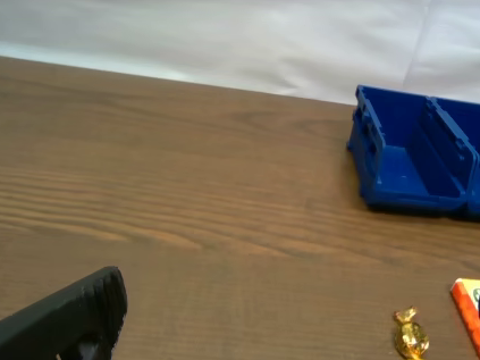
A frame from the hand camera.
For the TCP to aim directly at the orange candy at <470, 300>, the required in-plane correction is 0.133 meters right and 0.163 meters down.
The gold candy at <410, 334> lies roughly 0.208 meters from the fingertips.
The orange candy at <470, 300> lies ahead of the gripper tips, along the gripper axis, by 0.152 meters.
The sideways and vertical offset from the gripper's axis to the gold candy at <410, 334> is 0.076 meters right and 0.157 meters down.
